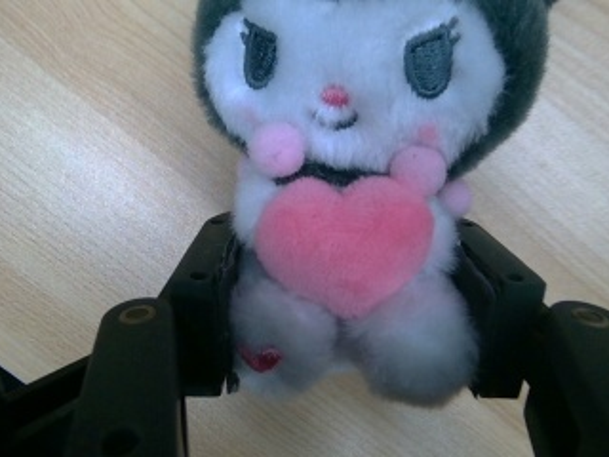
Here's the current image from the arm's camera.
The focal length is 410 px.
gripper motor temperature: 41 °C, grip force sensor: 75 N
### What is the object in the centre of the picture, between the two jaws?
It is a soft plush toy character holding a heart.

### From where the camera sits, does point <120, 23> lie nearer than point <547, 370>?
no

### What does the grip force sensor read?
The grip force sensor reads 75 N.

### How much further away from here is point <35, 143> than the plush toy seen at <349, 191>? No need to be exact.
6 centimeters

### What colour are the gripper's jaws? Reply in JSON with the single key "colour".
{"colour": "black"}

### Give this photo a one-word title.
Cuddly

